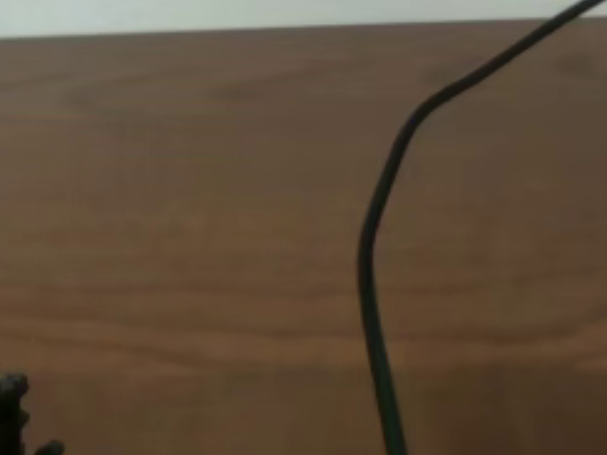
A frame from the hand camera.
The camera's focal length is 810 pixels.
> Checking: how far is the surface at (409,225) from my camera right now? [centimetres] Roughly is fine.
40
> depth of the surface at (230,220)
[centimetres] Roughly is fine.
42
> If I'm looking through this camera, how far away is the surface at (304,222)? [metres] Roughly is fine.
0.41
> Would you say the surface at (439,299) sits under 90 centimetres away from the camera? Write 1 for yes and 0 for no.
1
